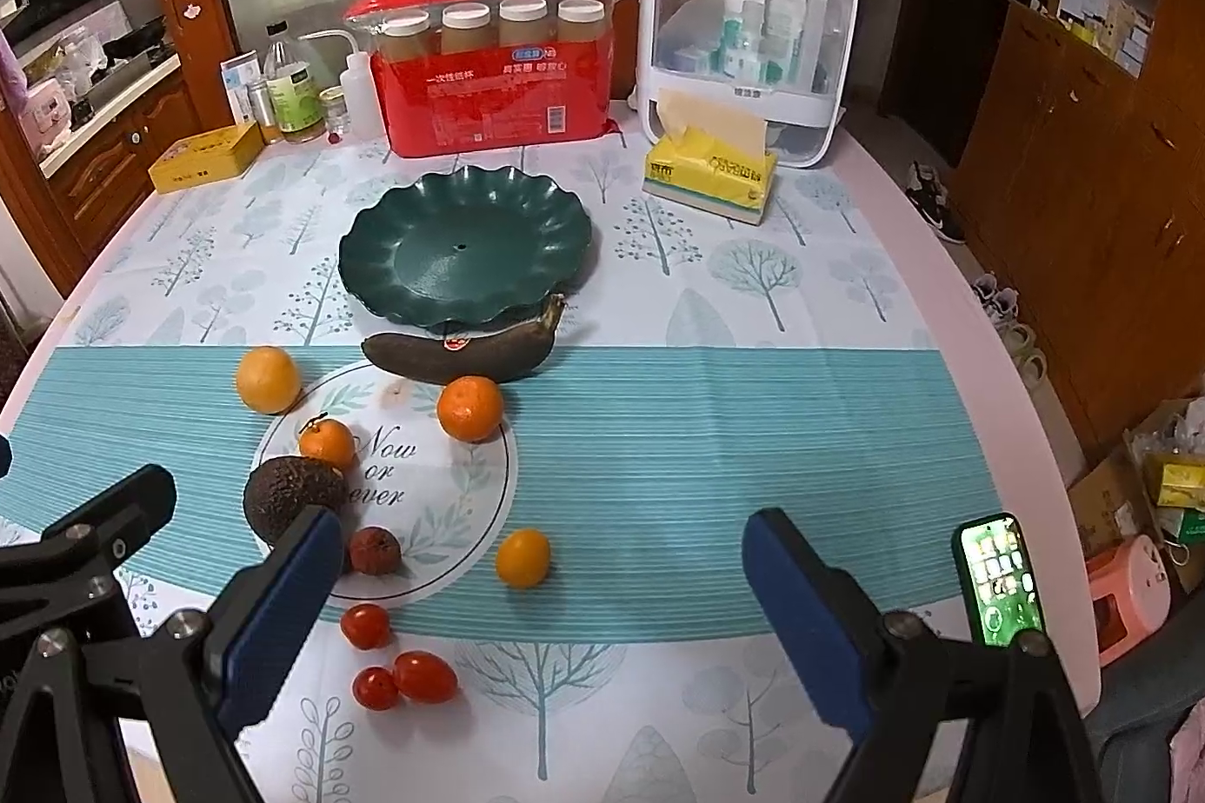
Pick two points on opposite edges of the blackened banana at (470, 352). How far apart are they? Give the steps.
Real size ≈ 13.0 cm
Edges: (384, 370), (556, 335)
Apparent size = √((556 − 384)² + (370 − 335)²) = 176 px
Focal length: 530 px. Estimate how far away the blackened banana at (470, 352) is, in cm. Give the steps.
Depth = focal length × real size / apparent size = 530 × 13.0 / 176 = 39.1 cm
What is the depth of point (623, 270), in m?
0.478
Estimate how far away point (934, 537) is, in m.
0.292
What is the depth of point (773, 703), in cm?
24.1
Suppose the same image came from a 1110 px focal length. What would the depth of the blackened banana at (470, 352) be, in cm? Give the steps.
Depth = focal length × real size / apparent size = 1110 × 13.0 / 176 = 82.0 cm
